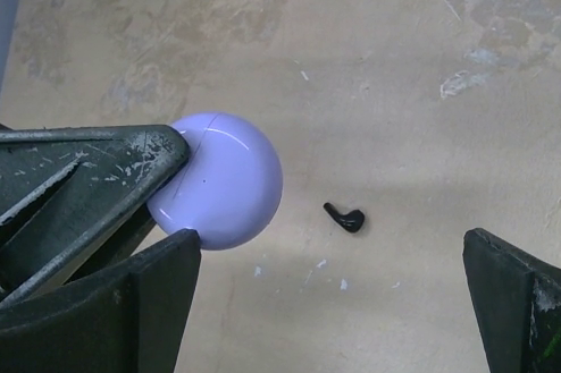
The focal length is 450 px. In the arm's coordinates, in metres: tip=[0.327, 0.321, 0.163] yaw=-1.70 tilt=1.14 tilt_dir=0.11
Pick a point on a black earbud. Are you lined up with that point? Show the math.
Black earbud: at (351, 220)
Going straight down, the gripper lands at: (440, 256)
Gap right in the picture ≈ -0.056 m
Gap up in the picture ≈ 0.024 m
Picture right, in the arm's axes = (cos(yaw), sin(yaw)) = (cos(-1.70), sin(-1.70)) = (-0.129, -0.992)
Picture up, in the arm's axes = (-sin(yaw), cos(yaw)) = (0.992, -0.129)
Move = gap right × picture right + gap up × picture up = -0.056 × (-0.129, -0.992) + 0.024 × (0.992, -0.129) = (0.031, 0.052) m
New position = tip + move = (0.327, 0.321) + (0.031, 0.052) = (0.358, 0.373) m
Length of the move = √(0.031² + 0.052²) = 0.061 m
Lined up (within 0.02 m)? 0.061 ≥ 0.02, so no
